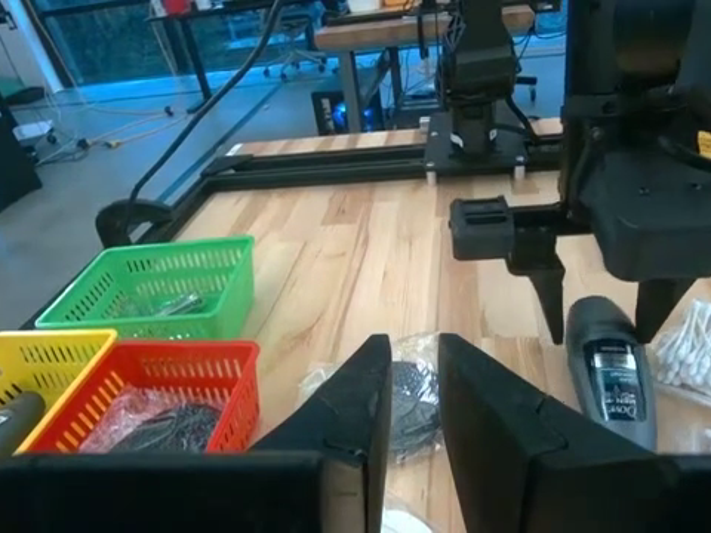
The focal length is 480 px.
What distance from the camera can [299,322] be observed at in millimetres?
422

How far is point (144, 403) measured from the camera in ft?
1.084

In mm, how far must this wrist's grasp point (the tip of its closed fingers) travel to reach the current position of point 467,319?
292

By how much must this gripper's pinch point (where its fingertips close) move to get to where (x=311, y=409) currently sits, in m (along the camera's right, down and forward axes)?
(-0.021, 0.000, -0.040)

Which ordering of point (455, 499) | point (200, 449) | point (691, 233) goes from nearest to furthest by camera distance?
point (691, 233) → point (455, 499) → point (200, 449)

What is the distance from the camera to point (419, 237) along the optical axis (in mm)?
505

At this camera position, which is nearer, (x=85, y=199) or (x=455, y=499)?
(x=455, y=499)

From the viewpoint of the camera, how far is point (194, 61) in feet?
15.209

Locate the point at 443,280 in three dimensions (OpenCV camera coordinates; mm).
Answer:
(81, 13, 437)

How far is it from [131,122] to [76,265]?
96.65 inches

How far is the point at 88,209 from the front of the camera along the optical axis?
2.992m

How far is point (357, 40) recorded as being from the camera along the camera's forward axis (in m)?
1.826

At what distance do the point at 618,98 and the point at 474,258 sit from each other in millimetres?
104

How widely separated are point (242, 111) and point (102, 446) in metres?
4.075

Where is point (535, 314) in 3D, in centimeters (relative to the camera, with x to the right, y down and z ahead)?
(14.5, 3.9, 37.9)

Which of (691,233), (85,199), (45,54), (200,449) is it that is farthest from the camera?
(45,54)

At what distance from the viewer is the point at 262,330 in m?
0.420

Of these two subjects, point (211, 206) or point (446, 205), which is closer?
point (446, 205)

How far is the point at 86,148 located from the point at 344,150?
403.5cm

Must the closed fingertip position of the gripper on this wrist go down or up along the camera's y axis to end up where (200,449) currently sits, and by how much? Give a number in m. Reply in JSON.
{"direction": "down", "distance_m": 0.090}

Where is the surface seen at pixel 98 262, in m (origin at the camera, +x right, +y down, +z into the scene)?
(-0.238, -0.003, 0.454)

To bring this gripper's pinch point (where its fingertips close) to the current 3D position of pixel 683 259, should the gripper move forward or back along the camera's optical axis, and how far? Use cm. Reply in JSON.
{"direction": "forward", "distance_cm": 8.4}

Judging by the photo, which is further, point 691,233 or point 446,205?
point 446,205

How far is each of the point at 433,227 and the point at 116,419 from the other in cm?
34.4

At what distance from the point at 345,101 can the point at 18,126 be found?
3266mm

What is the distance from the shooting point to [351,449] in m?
0.057

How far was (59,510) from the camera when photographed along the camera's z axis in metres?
0.035
